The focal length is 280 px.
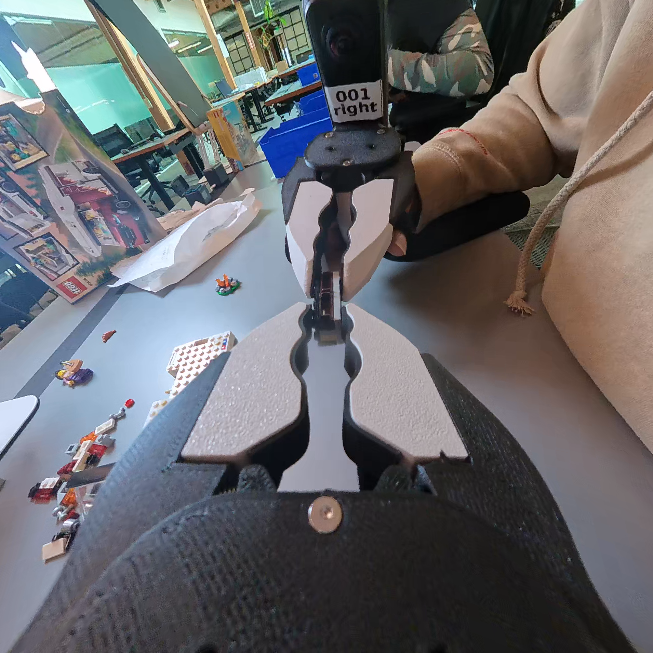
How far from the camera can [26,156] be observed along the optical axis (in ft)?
1.362

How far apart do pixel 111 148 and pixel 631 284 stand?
5022 mm

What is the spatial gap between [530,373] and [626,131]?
14.8cm

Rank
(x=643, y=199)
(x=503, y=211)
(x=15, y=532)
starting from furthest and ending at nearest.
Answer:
1. (x=503, y=211)
2. (x=15, y=532)
3. (x=643, y=199)

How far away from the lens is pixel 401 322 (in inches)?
9.98

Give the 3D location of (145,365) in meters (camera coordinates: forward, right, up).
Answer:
(0.317, -0.208, -0.044)

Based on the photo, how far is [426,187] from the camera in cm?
27.6

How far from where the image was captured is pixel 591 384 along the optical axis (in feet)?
0.568

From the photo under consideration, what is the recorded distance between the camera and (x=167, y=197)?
3.169 m

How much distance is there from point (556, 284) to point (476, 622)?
22.4 centimetres

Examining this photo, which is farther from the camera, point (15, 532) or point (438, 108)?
point (438, 108)

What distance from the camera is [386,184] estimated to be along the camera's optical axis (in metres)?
0.185

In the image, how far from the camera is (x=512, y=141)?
0.282m

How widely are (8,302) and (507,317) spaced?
2.494m

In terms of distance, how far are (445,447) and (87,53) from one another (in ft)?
21.812

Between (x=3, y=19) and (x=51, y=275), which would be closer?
(x=51, y=275)

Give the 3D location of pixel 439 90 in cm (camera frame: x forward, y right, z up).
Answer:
(75.2, 31.0, 64.7)

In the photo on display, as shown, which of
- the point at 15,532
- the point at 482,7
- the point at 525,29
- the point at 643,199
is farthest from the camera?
the point at 482,7

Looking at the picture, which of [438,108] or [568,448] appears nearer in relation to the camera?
[568,448]

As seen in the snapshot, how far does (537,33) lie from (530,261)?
3.185 feet

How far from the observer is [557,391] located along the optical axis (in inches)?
6.95

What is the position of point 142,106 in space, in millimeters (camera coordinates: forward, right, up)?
(4369, -2917, 3499)

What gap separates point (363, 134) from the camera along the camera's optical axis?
0.209 m
